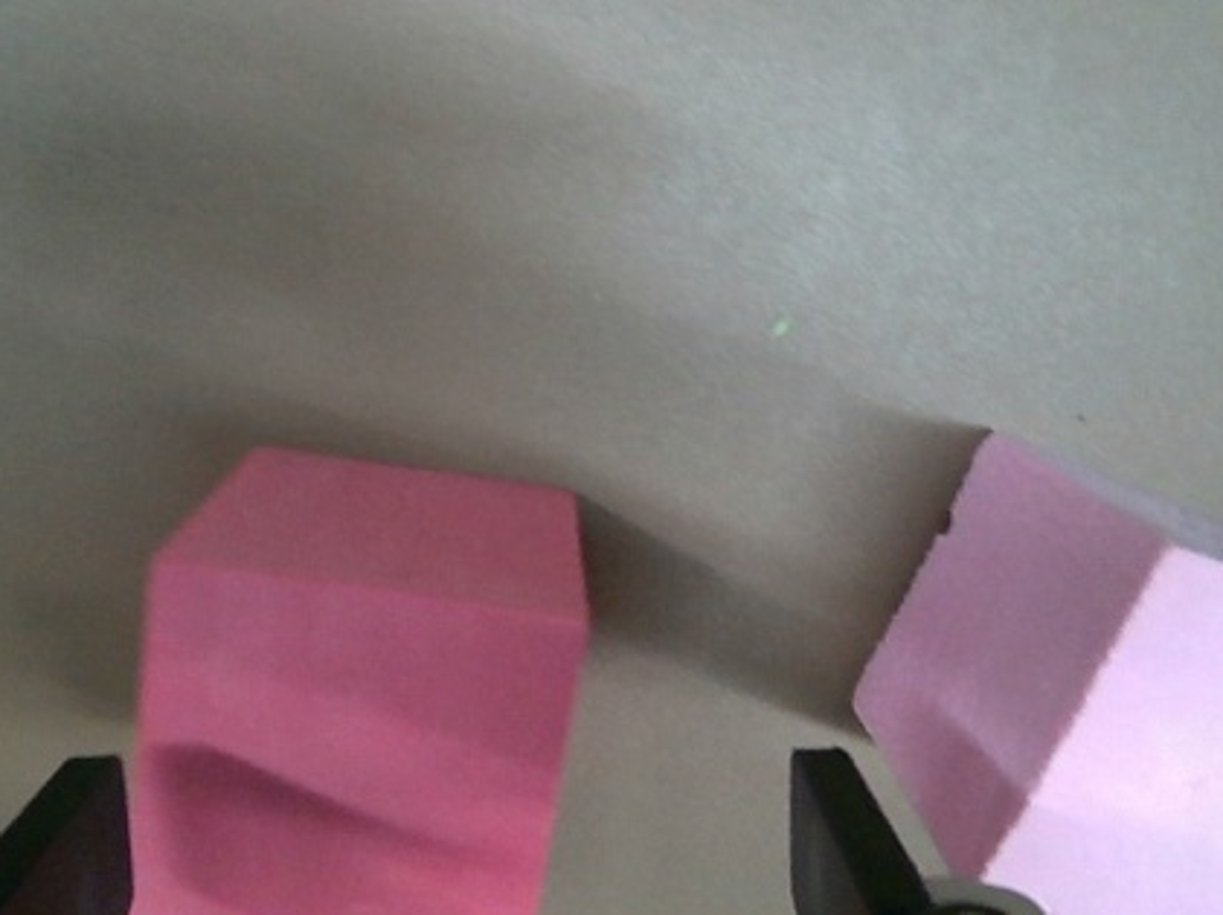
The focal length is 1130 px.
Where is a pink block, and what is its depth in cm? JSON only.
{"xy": [364, 643], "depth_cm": 14.9}
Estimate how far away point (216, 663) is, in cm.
14.9
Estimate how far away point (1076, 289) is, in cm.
19.7
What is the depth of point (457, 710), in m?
0.151
